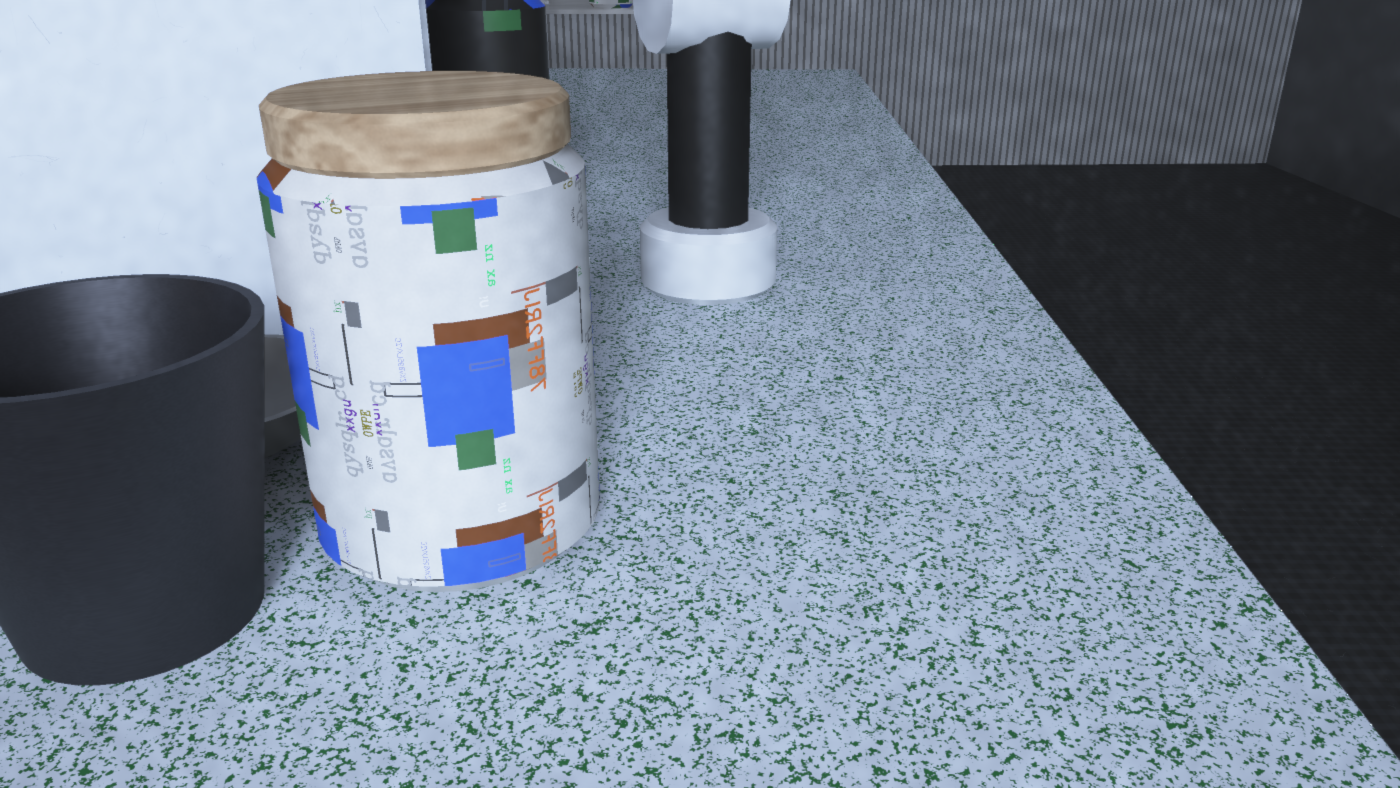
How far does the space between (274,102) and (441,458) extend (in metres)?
0.096

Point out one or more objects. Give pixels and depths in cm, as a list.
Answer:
- jar [435,320]: 25.8 cm

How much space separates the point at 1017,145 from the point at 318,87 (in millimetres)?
3740

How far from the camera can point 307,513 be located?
33.5 centimetres

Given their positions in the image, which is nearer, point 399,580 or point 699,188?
point 399,580

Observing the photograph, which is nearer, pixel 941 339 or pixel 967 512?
pixel 967 512

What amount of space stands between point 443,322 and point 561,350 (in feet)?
0.117

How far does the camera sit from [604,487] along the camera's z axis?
35.1cm

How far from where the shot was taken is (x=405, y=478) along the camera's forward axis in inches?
10.81

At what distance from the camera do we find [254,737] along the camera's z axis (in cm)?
24.4

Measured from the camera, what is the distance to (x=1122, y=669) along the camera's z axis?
0.873 feet

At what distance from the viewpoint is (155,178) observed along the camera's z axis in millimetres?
410

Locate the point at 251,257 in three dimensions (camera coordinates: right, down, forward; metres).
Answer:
(-0.184, -0.056, 0.434)

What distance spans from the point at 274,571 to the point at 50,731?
0.071m

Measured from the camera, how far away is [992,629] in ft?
0.922

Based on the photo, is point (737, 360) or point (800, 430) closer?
point (800, 430)

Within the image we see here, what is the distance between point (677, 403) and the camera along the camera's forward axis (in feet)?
1.348

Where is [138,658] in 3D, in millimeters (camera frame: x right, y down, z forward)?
(-137, 65, 259)
